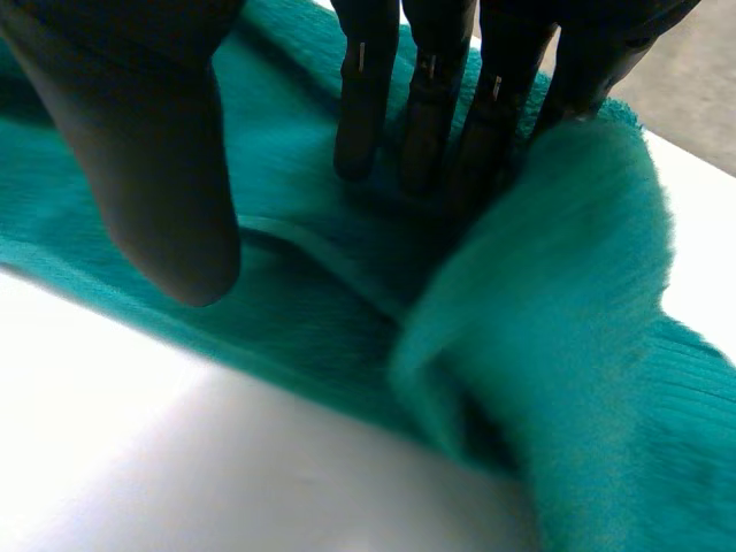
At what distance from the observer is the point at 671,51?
52.4 cm

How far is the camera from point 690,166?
0.486 m

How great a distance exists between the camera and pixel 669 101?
539 mm

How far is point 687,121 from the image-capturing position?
0.534 m

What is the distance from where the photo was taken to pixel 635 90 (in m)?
0.559

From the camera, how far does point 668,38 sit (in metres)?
0.522

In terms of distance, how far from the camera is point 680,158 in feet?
1.636

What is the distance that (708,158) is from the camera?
52.9cm
